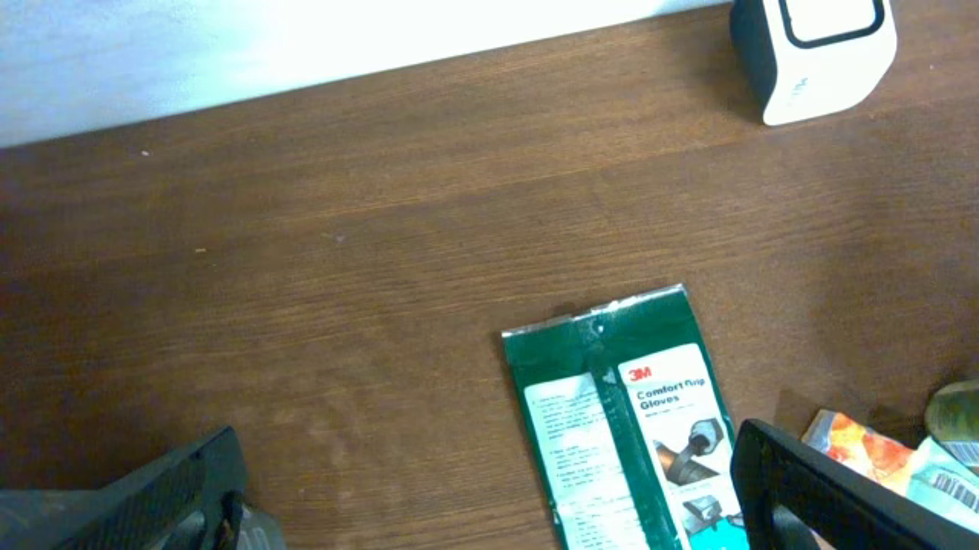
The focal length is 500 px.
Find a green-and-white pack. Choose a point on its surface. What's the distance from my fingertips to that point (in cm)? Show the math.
Where the fingertips would meet: pixel (485, 451), depth ≈ 9.5 cm
Green-and-white pack: pixel (630, 433), depth ≈ 34.1 cm
Ahead = object depth - fingertip depth = 34.1 - 9.5 = 24.6 cm
Right of the fingertips ≈ 9.8 cm
Down from the fingertips ≈ 7.5 cm
Straight-line distance = √(ahead² + right² + down²) = √(24.6² + 9.8² + 7.5²) = 27.5 cm
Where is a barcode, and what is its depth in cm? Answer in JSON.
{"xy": [946, 483], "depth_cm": 30.4}
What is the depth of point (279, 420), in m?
0.382
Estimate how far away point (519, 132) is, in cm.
44.5
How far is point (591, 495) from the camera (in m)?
0.333
